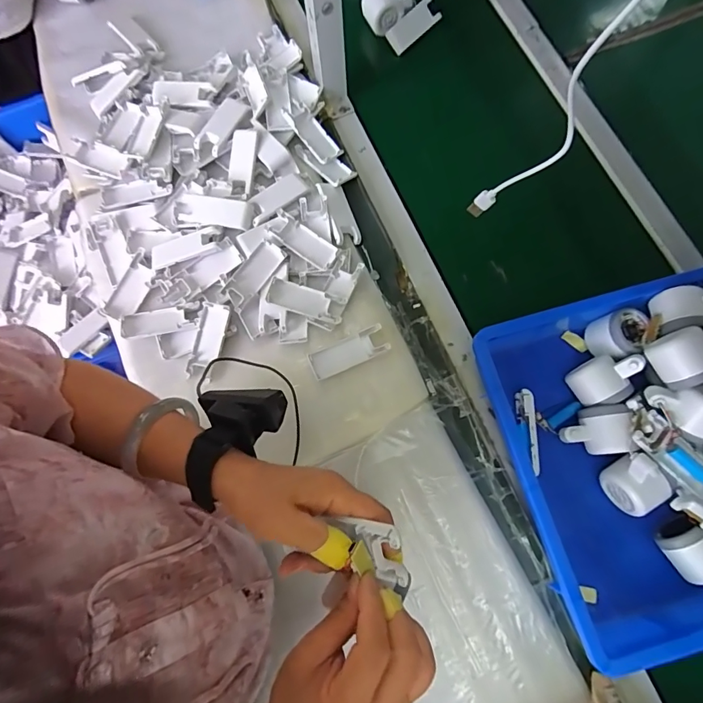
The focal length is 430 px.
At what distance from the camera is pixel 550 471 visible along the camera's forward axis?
0.530 meters

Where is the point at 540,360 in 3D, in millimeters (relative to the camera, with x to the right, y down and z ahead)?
(250, 12, 566)

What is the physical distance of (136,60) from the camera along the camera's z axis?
670 mm

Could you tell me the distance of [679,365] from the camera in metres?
0.458

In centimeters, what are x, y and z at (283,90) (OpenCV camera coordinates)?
(-10.3, -39.7, 65.1)

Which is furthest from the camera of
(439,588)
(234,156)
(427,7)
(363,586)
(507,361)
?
(427,7)

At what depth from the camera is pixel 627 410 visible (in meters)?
0.485

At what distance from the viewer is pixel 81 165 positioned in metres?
0.626

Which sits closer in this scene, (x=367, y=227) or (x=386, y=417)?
(x=386, y=417)

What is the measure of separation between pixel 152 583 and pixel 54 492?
0.081 metres

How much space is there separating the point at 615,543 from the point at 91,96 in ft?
3.143

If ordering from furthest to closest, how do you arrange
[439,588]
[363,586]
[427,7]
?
[427,7] → [439,588] → [363,586]

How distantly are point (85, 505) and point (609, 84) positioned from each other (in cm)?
97.3

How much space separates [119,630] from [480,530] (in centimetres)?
39.5

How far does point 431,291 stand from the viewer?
1.949ft

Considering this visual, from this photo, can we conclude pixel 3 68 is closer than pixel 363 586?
No

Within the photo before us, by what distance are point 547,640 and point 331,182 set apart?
63.9 centimetres

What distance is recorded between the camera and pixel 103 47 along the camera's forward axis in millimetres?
688

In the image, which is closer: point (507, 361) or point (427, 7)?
point (507, 361)

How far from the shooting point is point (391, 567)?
0.290 metres

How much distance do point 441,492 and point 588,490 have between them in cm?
17.7

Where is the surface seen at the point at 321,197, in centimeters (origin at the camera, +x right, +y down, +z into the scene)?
(-4.3, -21.9, 61.0)

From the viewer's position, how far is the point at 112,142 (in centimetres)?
62.9
